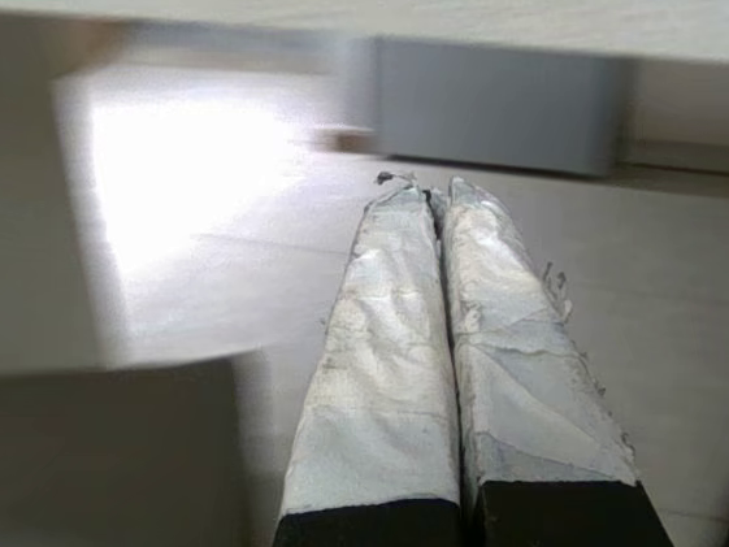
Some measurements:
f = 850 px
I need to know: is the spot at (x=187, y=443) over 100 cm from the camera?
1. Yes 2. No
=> 2
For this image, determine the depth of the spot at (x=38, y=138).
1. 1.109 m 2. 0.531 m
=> 1
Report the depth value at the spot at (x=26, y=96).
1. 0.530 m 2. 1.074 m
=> 2
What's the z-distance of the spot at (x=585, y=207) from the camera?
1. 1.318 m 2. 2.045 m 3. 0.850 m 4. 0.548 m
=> 2
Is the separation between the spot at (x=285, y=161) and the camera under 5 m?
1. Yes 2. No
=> 1
